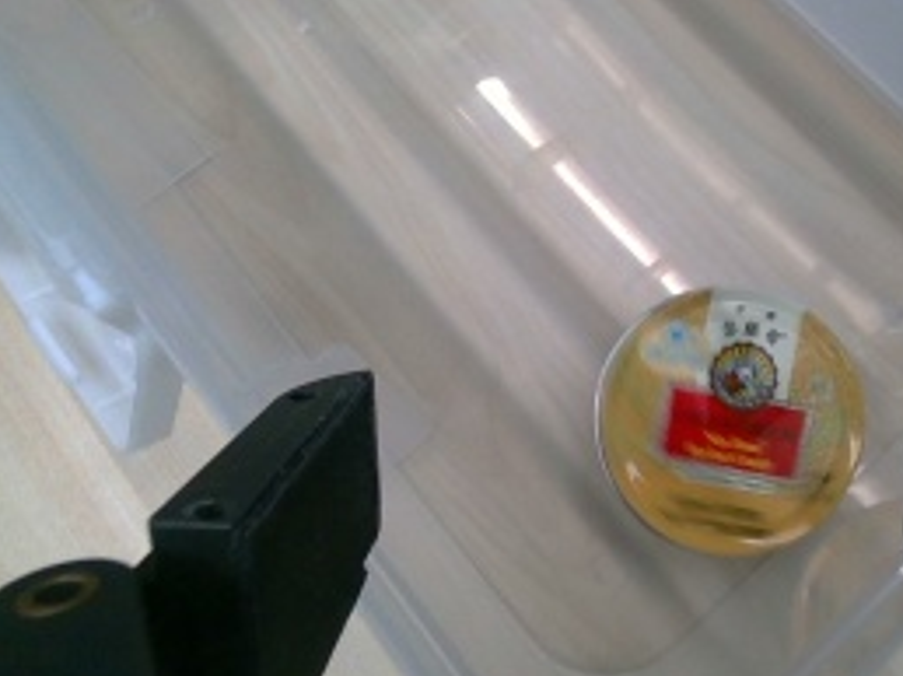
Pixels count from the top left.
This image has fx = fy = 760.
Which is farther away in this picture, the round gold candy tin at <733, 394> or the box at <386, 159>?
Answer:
The box
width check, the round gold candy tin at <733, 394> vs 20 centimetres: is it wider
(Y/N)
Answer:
N
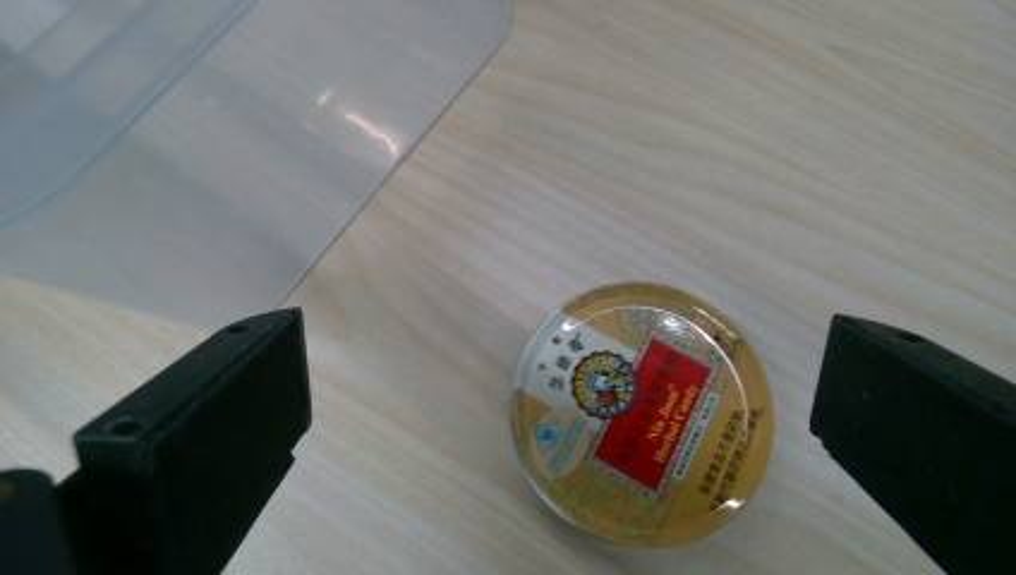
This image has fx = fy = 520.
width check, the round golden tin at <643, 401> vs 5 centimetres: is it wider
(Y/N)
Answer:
Y
